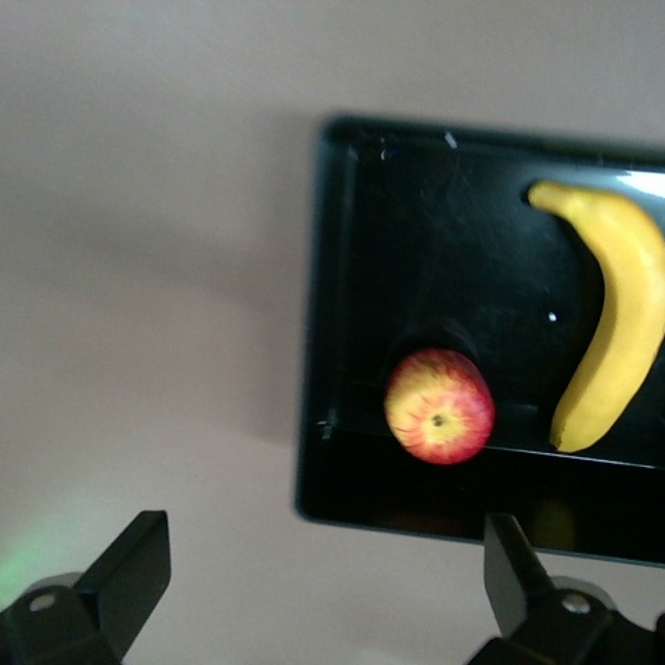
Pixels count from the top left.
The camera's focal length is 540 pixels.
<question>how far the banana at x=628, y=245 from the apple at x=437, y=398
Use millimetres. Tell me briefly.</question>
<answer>150mm or so.</answer>
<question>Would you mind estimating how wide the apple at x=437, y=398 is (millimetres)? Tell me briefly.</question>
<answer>Looks like 69mm.</answer>
